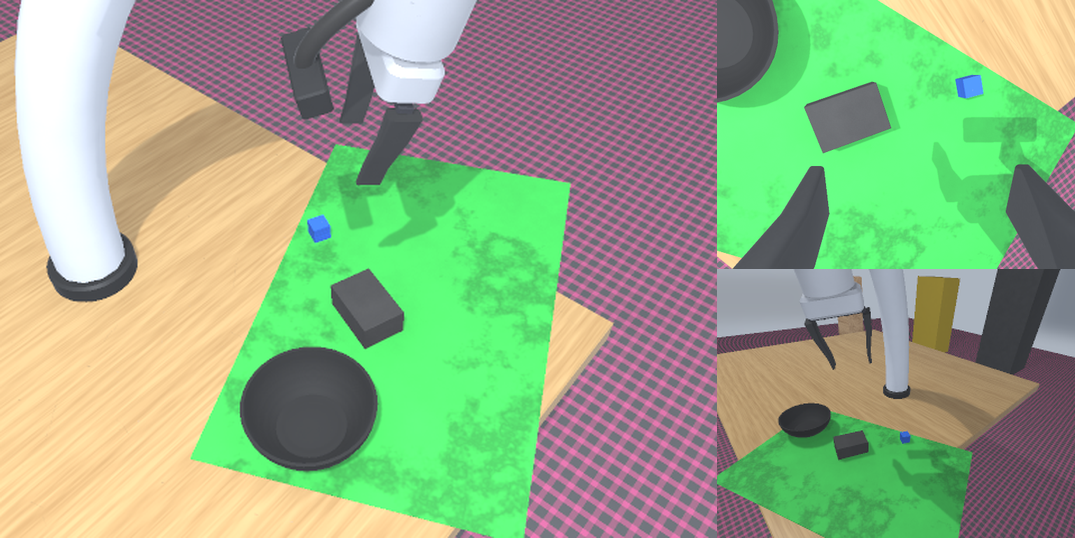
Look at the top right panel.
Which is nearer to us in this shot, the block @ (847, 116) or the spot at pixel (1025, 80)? The block @ (847, 116) is closer to the camera.
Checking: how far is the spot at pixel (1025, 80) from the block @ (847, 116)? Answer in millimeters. Just about 203 mm.
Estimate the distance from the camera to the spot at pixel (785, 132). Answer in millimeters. The camera is 279 mm from the spot at pixel (785, 132).
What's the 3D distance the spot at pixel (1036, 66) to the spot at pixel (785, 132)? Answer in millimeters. Looks like 276 mm.
